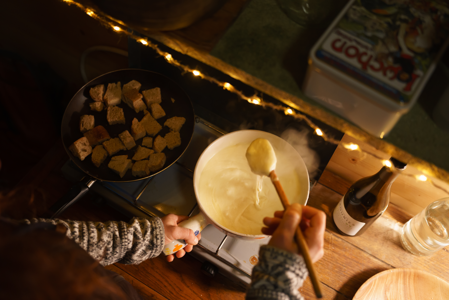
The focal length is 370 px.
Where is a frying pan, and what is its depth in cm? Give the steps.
Position in the image: (115, 129)
Edges: (49, 212), (177, 85)
Apparent span = sqrt((177 - 49)^2 + (212 - 85)^2) = 180 px
Actual span: about 39.2 cm
Depth = focal length * actual span / apparent span = 370 * 39.2 / 180 = 80.6 cm
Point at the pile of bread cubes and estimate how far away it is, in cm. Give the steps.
Position in the image: (125, 137)
Edges: (79, 126), (179, 135)
Apparent span = sqrt((179 - 79)^2 + (135 - 126)^2) = 100 px
Actual span: about 21.1 cm
Depth = focal length * actual span / apparent span = 370 * 21.1 / 100 = 78.1 cm
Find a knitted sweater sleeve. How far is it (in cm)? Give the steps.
Position in the image: (115, 238)
Edges: (23, 220), (162, 243)
Apparent span = sqrt((162 - 23)^2 + (243 - 220)^2) = 141 px
Actual span: about 24.8 cm
Depth = focal length * actual span / apparent span = 370 * 24.8 / 141 = 65.1 cm
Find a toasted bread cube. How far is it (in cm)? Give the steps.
Position in the image: (97, 135)
Edges: (87, 138), (108, 133)
Apparent span = sqrt((108 - 87)^2 + (138 - 133)^2) = 22 px
Actual span: about 4.6 cm
Depth = focal length * actual span / apparent span = 370 * 4.6 / 22 = 77.4 cm
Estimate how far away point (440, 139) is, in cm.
42.4
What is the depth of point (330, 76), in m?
0.407
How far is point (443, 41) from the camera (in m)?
0.411
